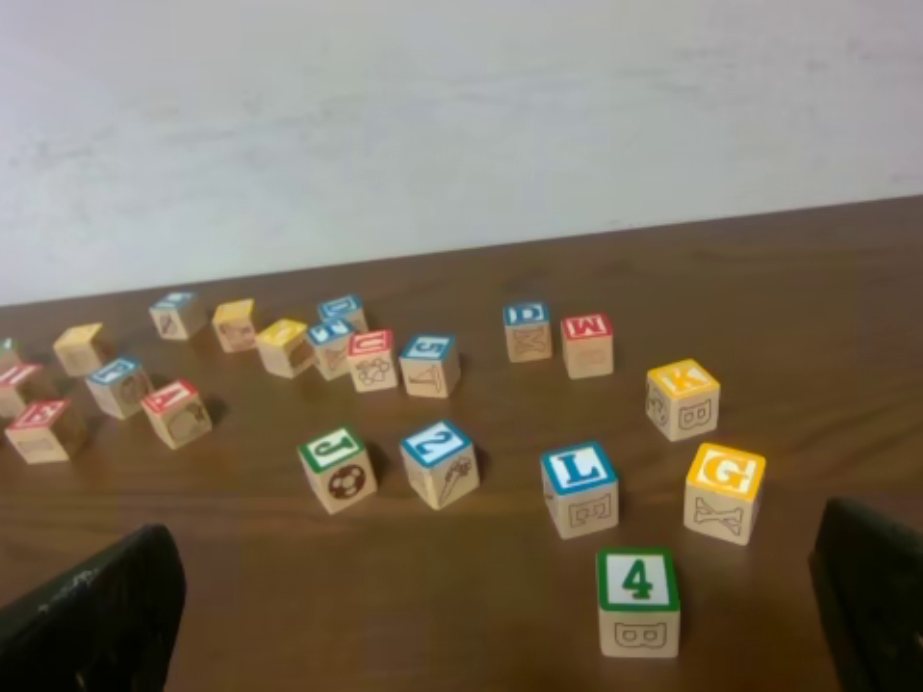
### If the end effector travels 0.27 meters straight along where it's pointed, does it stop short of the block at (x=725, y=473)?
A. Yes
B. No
B. No

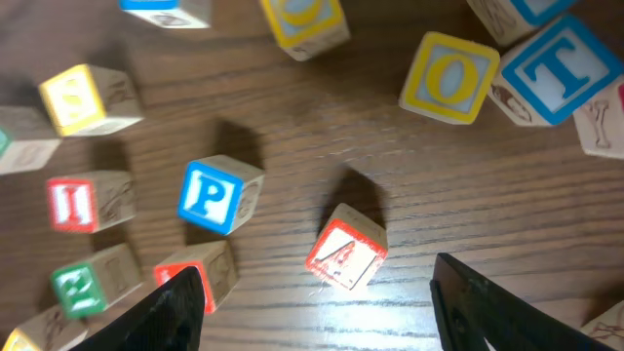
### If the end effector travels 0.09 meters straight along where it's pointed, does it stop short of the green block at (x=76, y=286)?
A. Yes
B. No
B. No

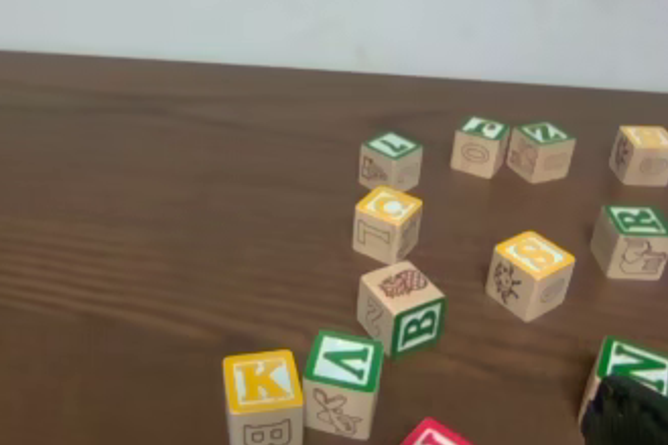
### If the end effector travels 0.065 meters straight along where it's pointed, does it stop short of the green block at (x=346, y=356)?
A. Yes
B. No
A. Yes

